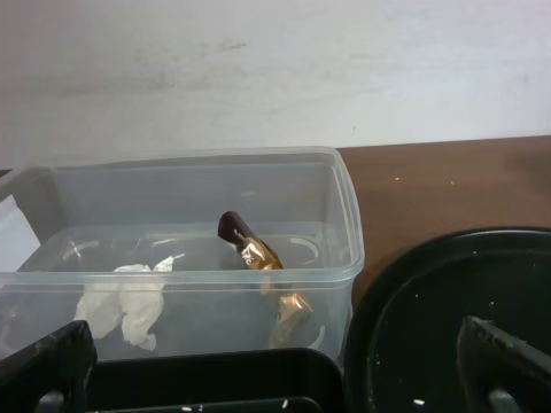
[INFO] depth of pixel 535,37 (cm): 54.7
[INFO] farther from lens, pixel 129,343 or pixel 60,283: pixel 129,343
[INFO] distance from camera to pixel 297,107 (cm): 59.2
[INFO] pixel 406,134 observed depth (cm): 62.1
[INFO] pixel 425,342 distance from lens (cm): 28.7
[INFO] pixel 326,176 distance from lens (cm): 36.9
